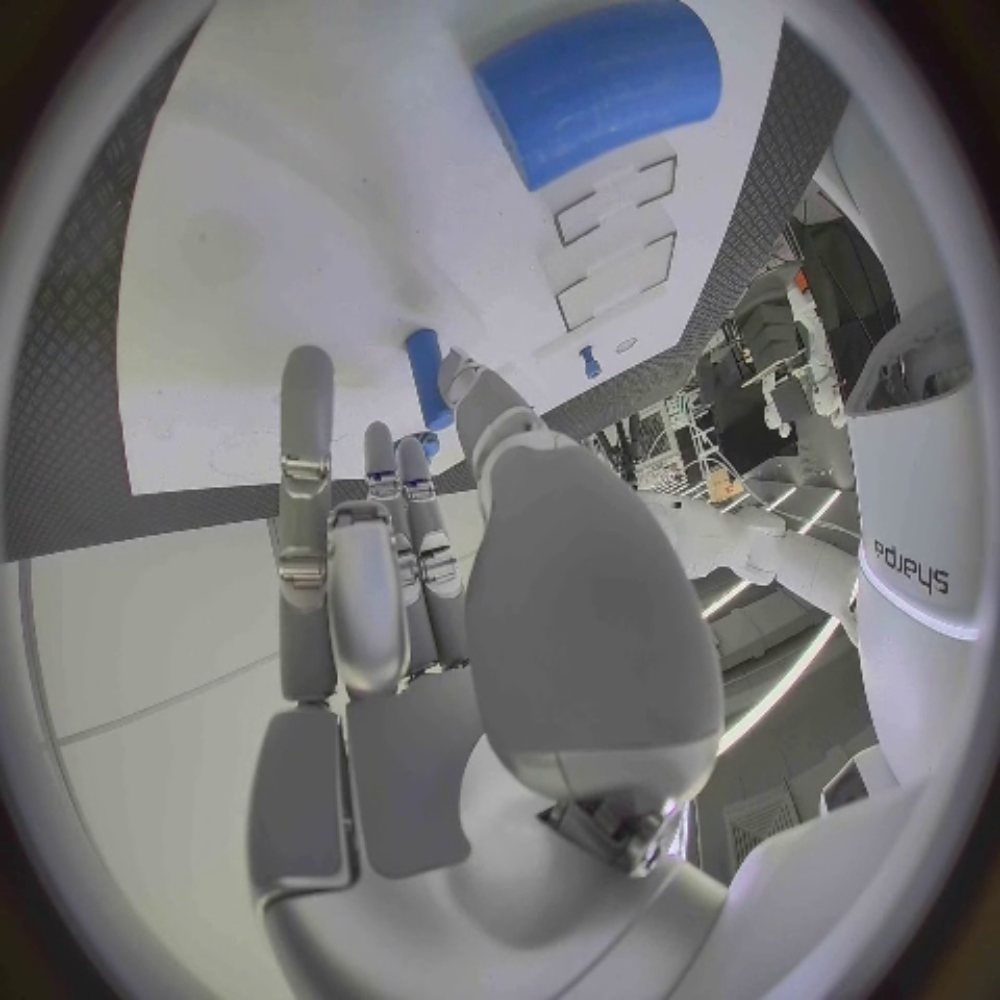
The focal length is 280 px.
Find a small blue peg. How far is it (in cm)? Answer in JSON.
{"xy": [426, 376], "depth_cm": 12.3}
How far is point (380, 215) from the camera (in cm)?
7.2
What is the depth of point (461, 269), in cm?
10.8
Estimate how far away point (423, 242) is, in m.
0.09
